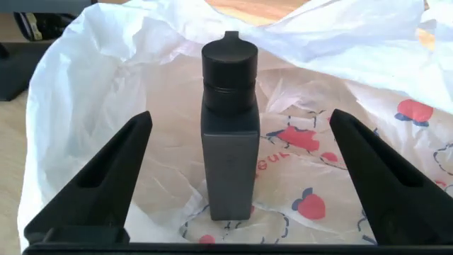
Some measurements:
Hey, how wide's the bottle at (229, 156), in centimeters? Maybe 3.3 centimeters.
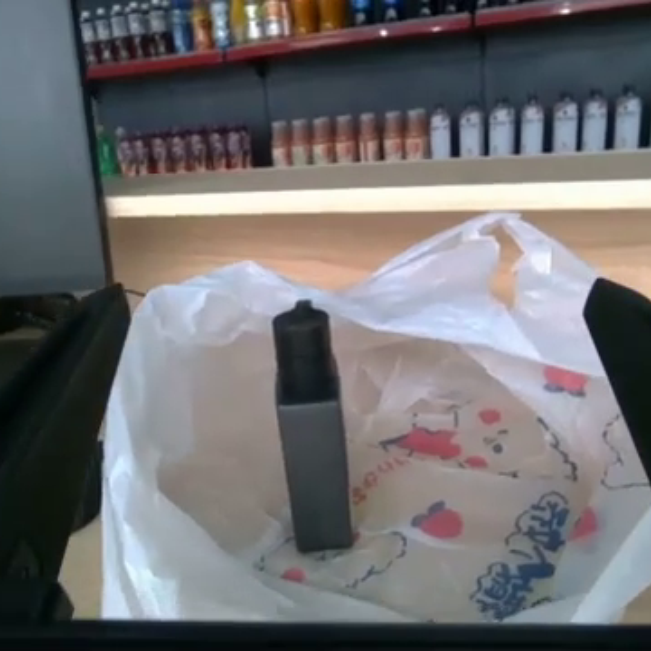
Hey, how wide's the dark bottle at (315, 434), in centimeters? Maybe 3.4 centimeters.
